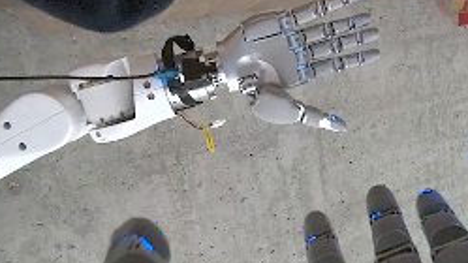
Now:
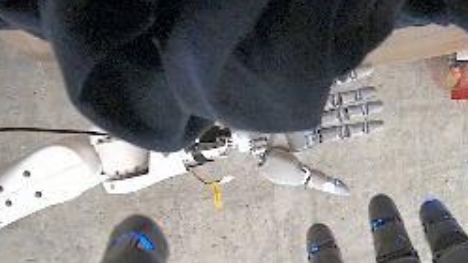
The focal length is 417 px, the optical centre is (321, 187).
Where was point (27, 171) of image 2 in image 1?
[7, 123]
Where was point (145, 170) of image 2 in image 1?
[131, 115]
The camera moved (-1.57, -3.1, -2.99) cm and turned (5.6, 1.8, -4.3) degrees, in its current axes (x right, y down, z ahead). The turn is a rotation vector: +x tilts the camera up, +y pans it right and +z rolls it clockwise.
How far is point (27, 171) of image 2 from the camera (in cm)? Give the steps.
Match in image 1: (7, 123)
Lens distortion: small, but non-square pixels can throw off triangulation
Estimated depth ≈ 49.1 cm
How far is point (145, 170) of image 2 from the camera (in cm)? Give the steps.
Match in image 1: (131, 115)
Lens distortion: small, but non-square pixels can throw off triangulation
Estimated depth ≈ 55.2 cm
